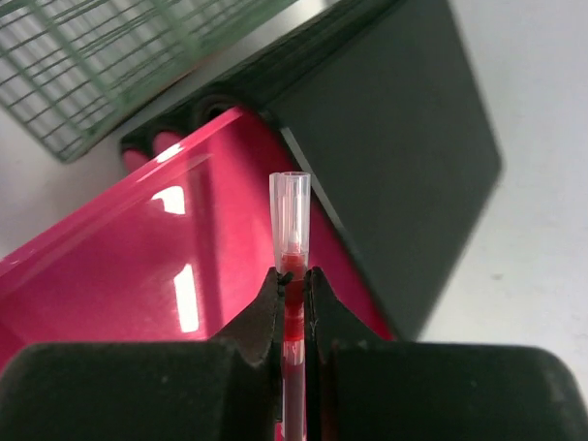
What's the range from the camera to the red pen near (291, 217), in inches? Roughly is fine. Roughly 5 in
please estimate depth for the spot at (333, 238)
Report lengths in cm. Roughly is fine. Roughly 19 cm
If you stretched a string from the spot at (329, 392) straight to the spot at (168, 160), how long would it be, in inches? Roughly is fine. Roughly 5 in
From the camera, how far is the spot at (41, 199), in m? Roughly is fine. Roughly 0.26 m
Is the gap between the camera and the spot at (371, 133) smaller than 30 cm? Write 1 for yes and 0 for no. 1
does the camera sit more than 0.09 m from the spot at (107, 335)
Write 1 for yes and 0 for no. 1
